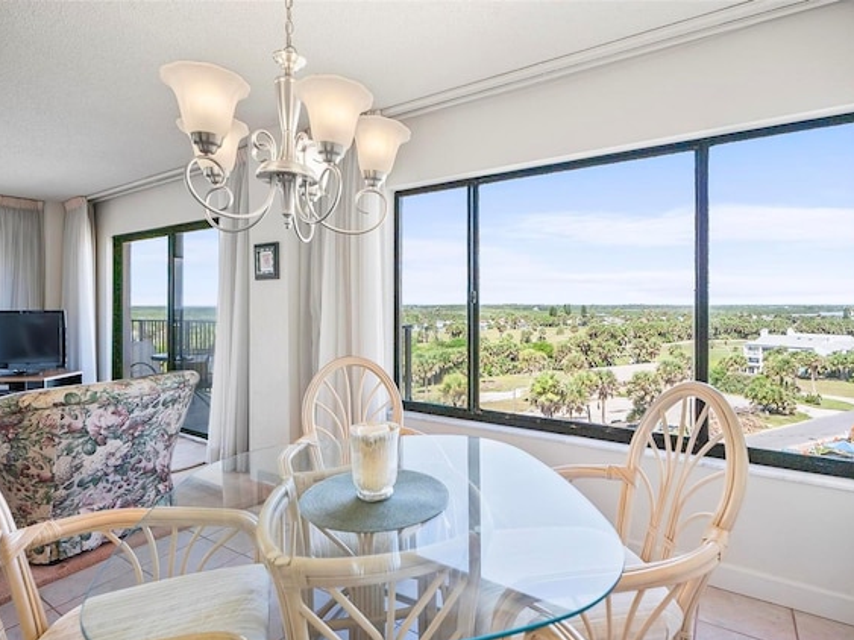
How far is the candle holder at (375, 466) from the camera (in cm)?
130.4
